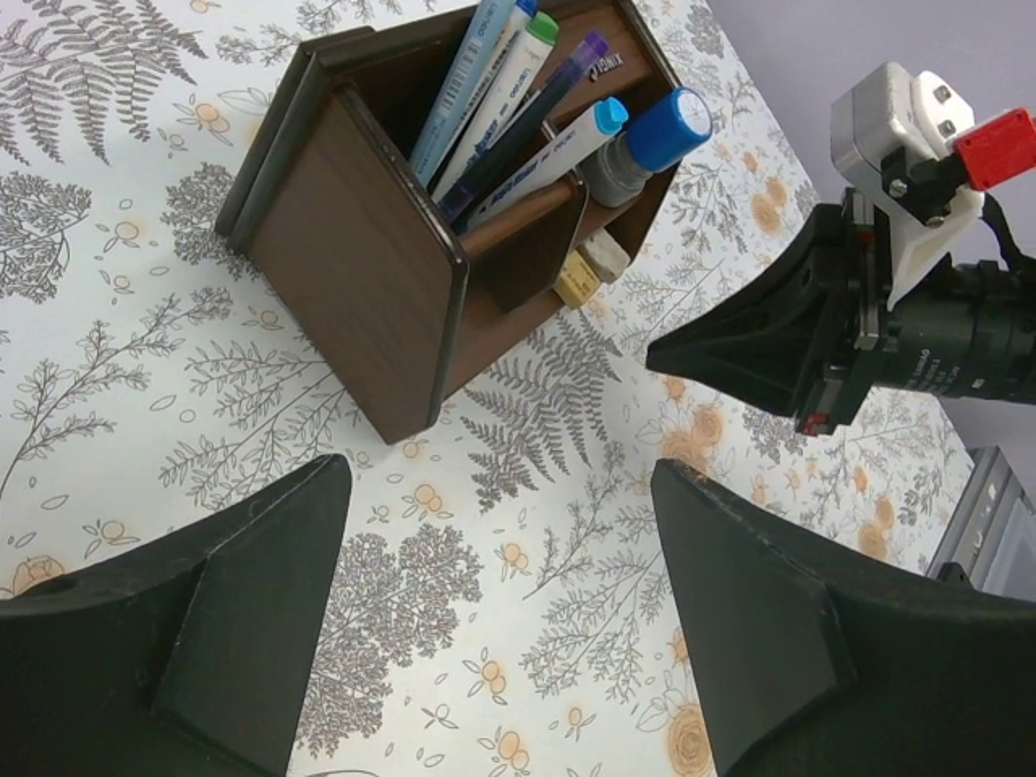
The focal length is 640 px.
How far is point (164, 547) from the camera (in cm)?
9.0
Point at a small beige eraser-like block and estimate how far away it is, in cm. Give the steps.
Location: (577, 284)
Edges: (560, 295), (589, 267)
Size in the image = sqrt((589 - 560)^2 + (295 - 267)^2) = 40 px
Physical size: about 2.3 cm
Depth = focal length * physical size / size in the image = 640 * 2.3 / 40 = 36.8 cm
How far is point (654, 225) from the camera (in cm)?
49.1
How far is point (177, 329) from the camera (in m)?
0.289
